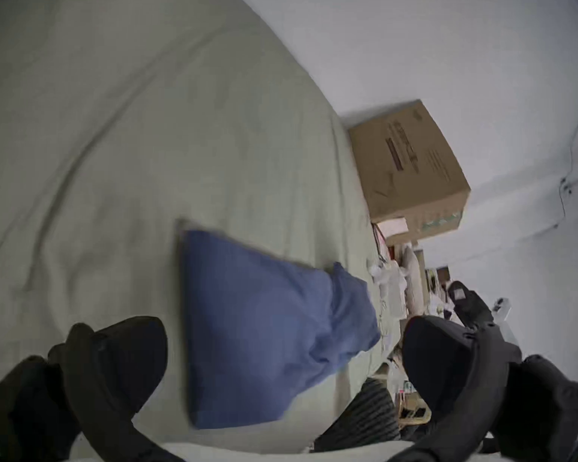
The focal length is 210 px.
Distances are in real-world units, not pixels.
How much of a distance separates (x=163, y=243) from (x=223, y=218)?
0.071 m

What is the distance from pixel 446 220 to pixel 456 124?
2.271 feet

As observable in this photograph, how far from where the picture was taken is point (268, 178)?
0.292m

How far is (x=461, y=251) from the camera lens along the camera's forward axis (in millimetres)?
2322

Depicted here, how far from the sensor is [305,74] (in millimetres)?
740

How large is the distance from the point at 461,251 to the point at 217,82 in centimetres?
327.9

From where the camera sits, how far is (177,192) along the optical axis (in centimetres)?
16.6

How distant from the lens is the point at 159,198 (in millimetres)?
151

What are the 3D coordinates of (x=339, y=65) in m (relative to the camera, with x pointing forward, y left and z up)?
(0.770, -0.240, 0.758)

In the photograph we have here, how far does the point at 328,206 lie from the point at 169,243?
0.375 metres

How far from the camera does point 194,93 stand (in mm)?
203

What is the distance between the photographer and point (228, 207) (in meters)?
0.215

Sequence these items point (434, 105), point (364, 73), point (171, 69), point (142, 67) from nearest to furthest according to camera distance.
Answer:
point (142, 67)
point (171, 69)
point (364, 73)
point (434, 105)

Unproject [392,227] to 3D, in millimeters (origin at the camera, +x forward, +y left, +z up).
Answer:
(1004, -526, 14)

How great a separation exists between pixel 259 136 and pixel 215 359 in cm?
29.3

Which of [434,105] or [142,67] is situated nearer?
[142,67]

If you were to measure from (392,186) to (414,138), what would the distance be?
299 mm

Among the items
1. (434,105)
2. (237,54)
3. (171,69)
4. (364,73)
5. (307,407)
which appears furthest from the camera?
(434,105)

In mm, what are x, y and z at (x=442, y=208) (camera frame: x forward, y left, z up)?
(829, -716, 97)

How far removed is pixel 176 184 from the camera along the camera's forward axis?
0.167 m

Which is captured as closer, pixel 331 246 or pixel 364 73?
pixel 331 246

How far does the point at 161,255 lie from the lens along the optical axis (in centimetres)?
14.3

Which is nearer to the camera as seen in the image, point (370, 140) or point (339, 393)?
point (339, 393)
